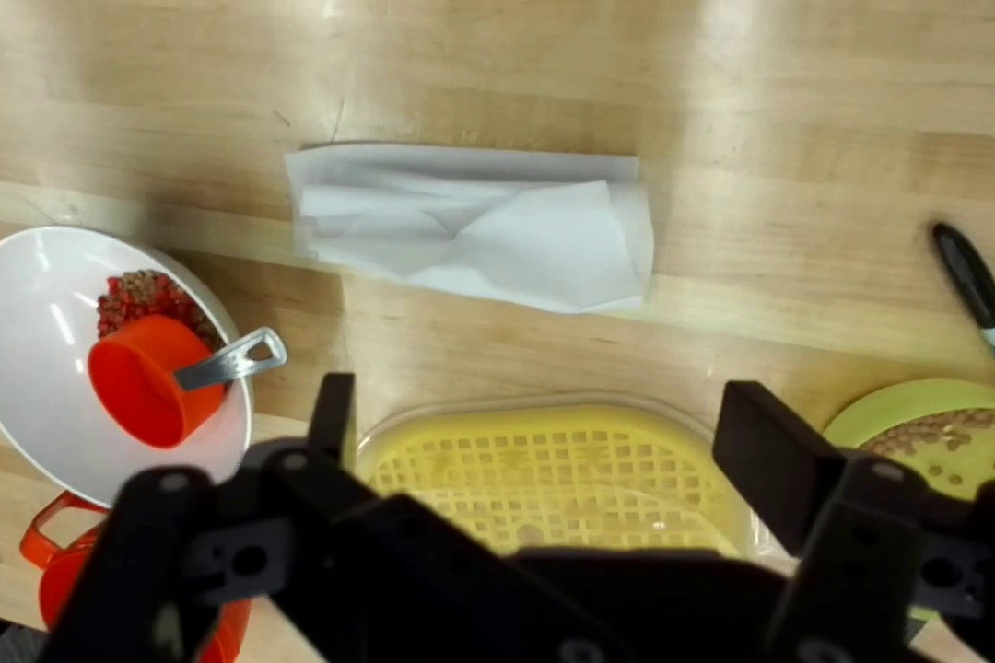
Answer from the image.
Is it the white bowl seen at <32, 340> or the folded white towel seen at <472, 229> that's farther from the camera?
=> the white bowl
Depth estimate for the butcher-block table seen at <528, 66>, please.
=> 12 in
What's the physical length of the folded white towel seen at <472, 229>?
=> 7 in
